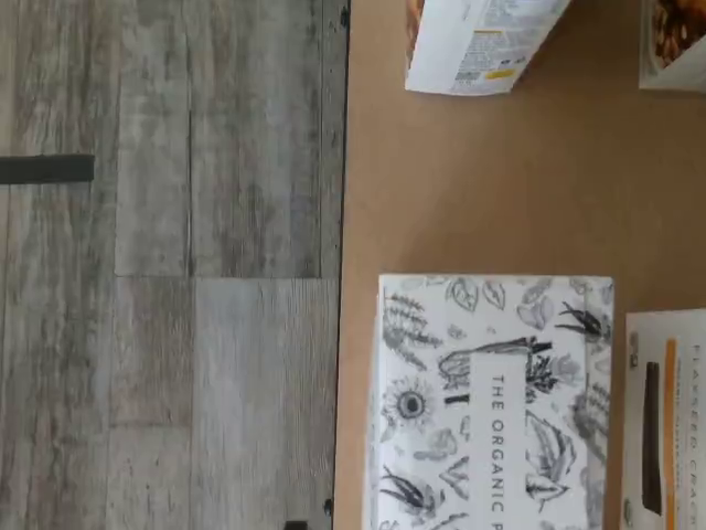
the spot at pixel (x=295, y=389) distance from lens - 43.5cm.
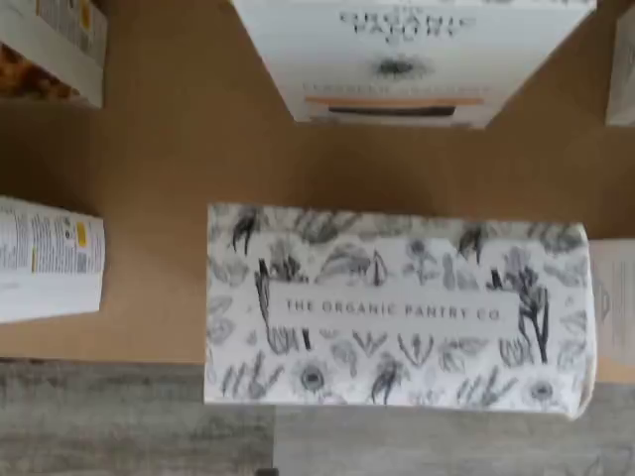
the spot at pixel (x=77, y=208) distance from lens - 37.9cm.
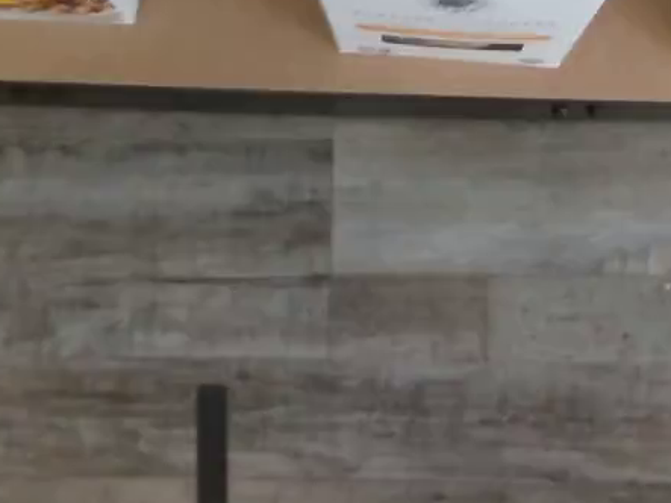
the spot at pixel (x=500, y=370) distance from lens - 55.2cm.
